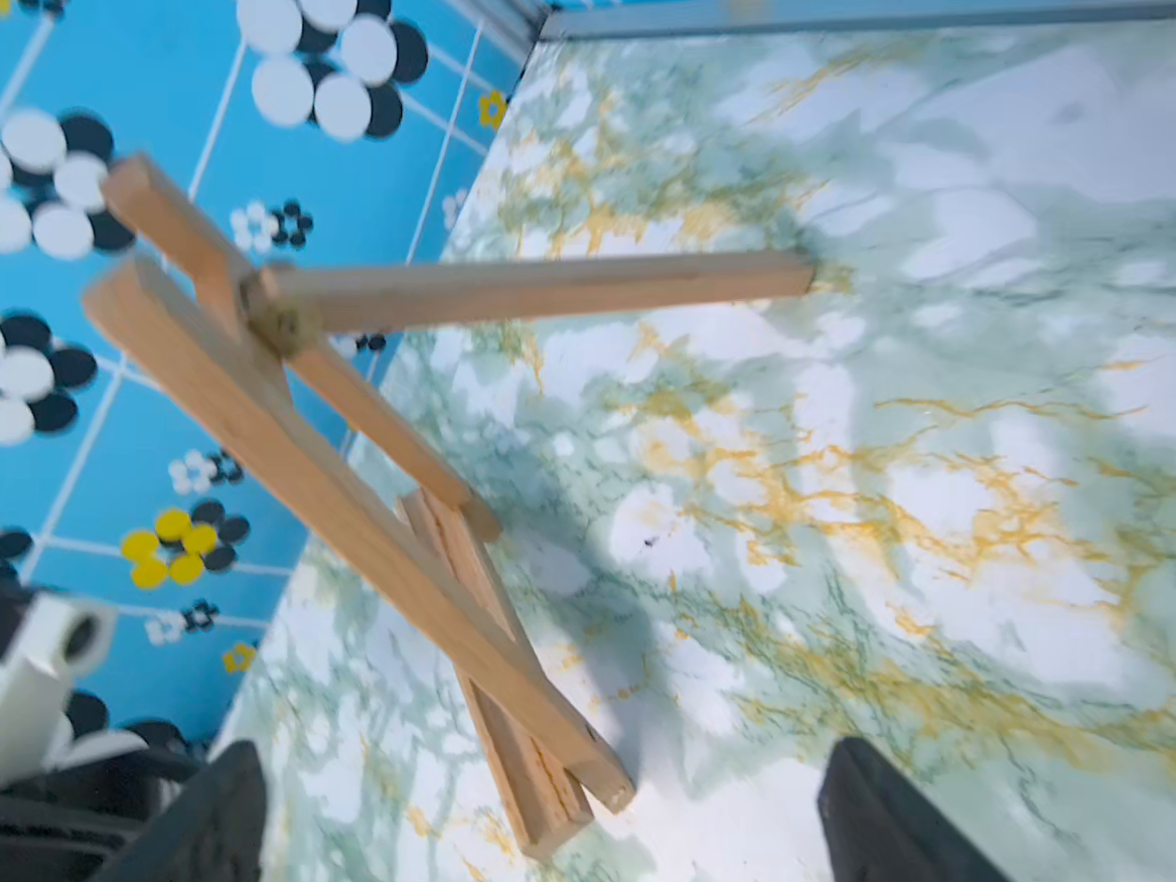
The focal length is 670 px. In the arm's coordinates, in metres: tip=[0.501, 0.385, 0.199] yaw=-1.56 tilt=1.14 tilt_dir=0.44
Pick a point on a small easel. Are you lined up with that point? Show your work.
Small easel: pixel (210, 344)
Going straight down, the gripper lands at: (924, 793)
Error right in the image ≈ -0.072 m
Error up in the image ≈ 0.083 m
Image right, in the arm's axes = (cos(yaw), sin(yaw)) = (cos(-1.56), sin(-1.56)) = (0.011, -1.000)
Image up, in the arm's axes = (-sin(yaw), cos(yaw)) = (1.000, 0.011)
Move = error right · image right + error up · image up = -0.072 · (0.011, -1.000) + 0.083 · (1.000, 0.011) = (0.082, 0.073) m
Target = tip + move = (0.501, 0.385) + (0.082, 0.073) = (0.583, 0.458) m
Length of the move = √(0.082² + 0.073²) = 0.110 m
Lined up (within 0.02 m)? 0.110 ≥ 0.02, so no
